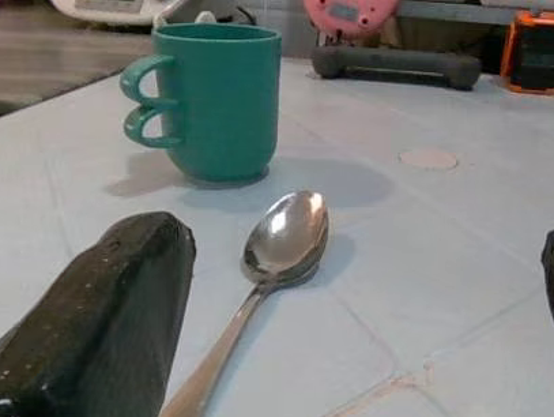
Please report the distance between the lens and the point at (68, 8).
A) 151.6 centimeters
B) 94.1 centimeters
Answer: B
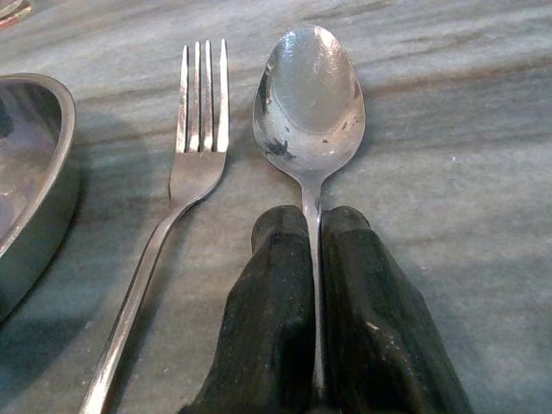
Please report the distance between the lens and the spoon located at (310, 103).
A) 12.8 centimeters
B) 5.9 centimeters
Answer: A
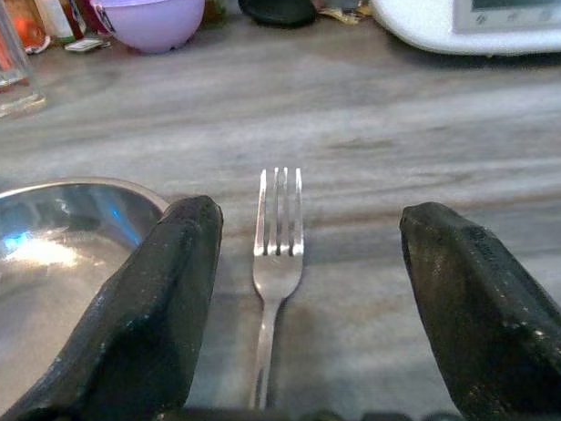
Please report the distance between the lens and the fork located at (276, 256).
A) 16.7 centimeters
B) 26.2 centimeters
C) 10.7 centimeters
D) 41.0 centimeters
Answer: A
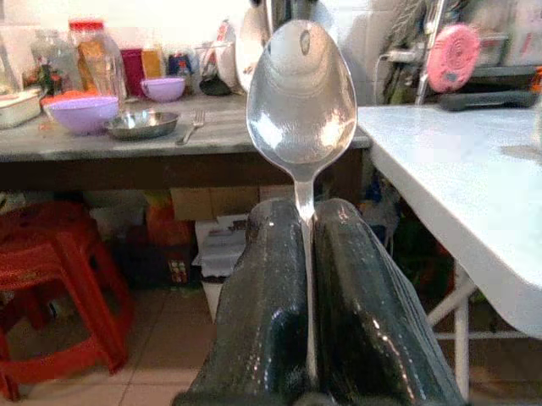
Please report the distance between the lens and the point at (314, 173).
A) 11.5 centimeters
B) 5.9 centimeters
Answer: A
